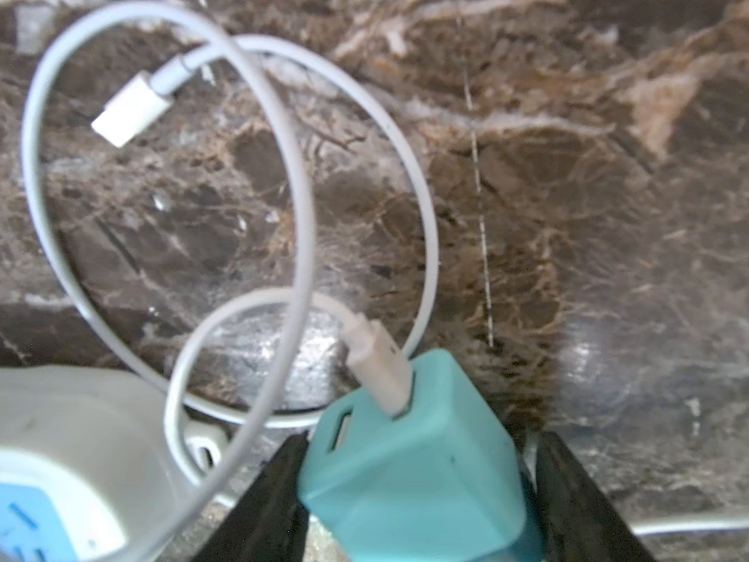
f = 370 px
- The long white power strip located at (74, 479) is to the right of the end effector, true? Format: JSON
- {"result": false}
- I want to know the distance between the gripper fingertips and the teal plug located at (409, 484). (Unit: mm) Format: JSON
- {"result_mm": 20}
